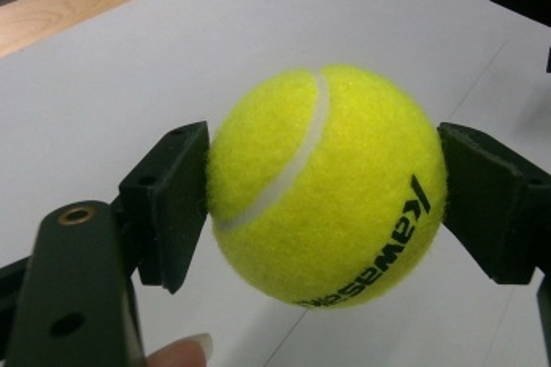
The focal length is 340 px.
The camera sees the tennis ball at a depth of 7.8cm.
The tennis ball measures 6.6cm across.
